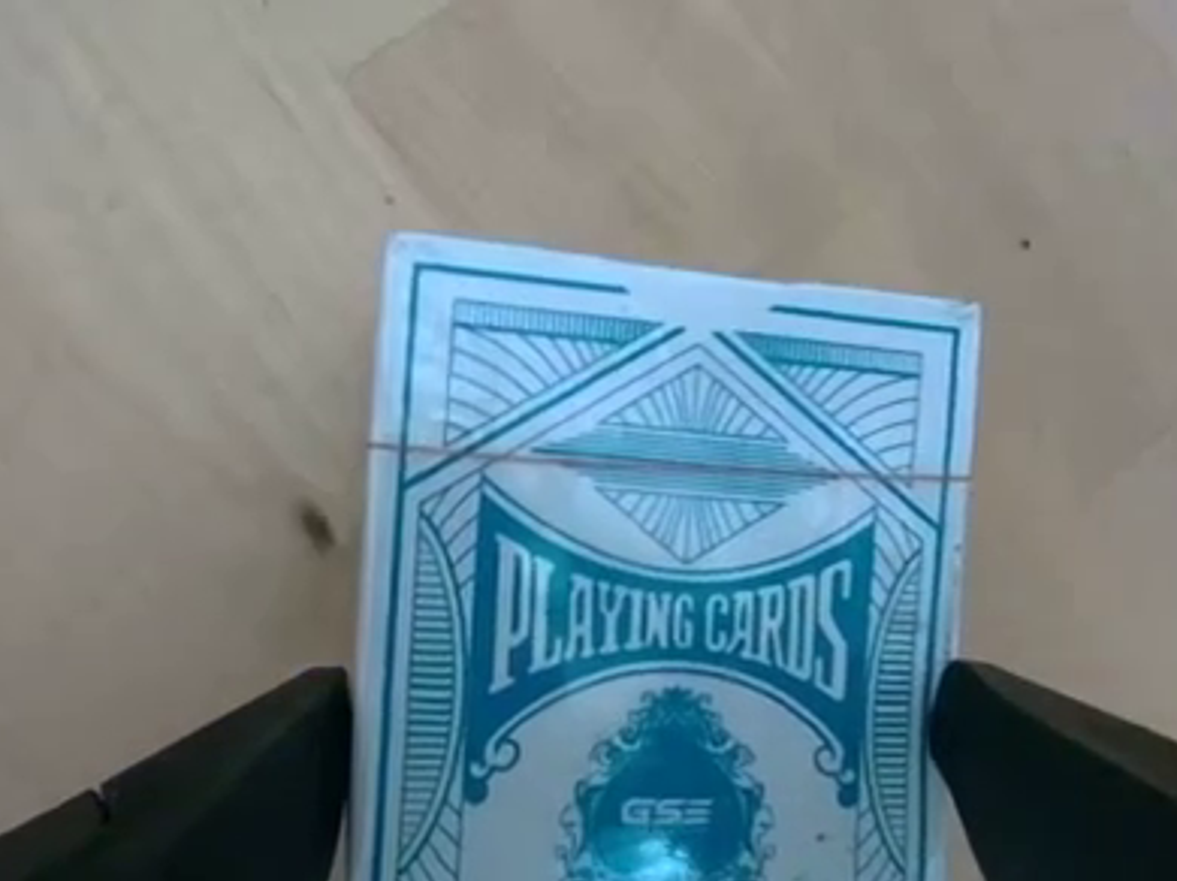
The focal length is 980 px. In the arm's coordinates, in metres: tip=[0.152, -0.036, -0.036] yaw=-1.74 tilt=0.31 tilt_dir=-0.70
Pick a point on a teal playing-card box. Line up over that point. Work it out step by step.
Teal playing-card box: at (656, 641)
Going straight down, the gripper lands at: (641, 700)
Error right in the picture ≈ 0.000 m
Error up in the picture ≈ 0.008 m
Picture right, in the arm's axes = (cos(yaw), sin(yaw)) = (cos(-1.74), sin(-1.74)) = (-0.168, -0.986)
Picture up, in the arm's axes = (-sin(yaw), cos(yaw)) = (0.986, -0.168)
Move = error right × picture right + error up × picture up = 0.000 × (-0.168, -0.986) + 0.008 × (0.986, -0.168) = (0.008, -0.001) m
Target = tip + move = (0.152, -0.036) + (0.008, -0.001) = (0.160, -0.037) m
Distance to move = √(0.008² + (-0.001)²) = 0.008 m
Lined up already (within 0.02 m)? 0.008 < 0.02, so yes
